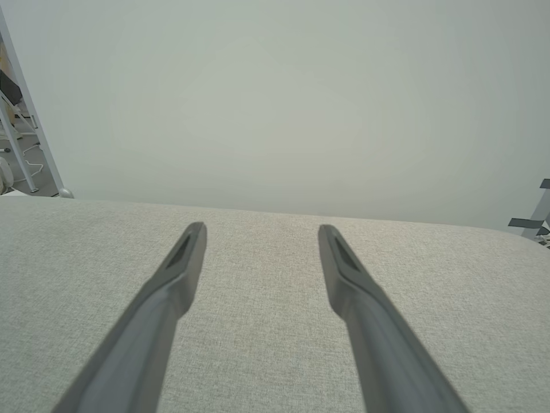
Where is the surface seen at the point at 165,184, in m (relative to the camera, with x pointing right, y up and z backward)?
(-0.269, 0.054, -0.668)

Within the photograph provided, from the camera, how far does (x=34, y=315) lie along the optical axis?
0.244m

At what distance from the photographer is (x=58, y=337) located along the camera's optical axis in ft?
0.744

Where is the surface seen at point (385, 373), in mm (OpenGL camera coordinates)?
(23, -36, -62)

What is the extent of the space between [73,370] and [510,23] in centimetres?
67.9

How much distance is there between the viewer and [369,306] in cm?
7.6

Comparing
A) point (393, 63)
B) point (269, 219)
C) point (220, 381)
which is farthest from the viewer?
point (393, 63)

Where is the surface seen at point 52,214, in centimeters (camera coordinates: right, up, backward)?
(-34.7, -1.2, -40.8)

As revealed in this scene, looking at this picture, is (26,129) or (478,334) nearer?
(478,334)

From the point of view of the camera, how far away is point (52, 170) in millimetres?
705

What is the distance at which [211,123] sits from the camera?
573mm

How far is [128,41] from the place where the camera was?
0.517 meters

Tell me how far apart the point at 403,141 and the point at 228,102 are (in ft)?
1.099

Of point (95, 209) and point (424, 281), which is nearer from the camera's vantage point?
point (424, 281)

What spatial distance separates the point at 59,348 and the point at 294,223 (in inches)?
11.67

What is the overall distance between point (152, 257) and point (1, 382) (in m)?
0.165

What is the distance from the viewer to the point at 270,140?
0.571m

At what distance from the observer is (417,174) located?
21.87 inches

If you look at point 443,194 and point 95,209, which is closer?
point 95,209

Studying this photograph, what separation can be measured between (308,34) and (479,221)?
19.02 inches

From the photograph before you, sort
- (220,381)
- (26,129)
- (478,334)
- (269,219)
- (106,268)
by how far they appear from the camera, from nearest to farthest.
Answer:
(220,381) < (478,334) < (106,268) < (269,219) < (26,129)

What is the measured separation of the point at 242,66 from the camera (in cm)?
50.9

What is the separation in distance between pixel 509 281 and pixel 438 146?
275mm
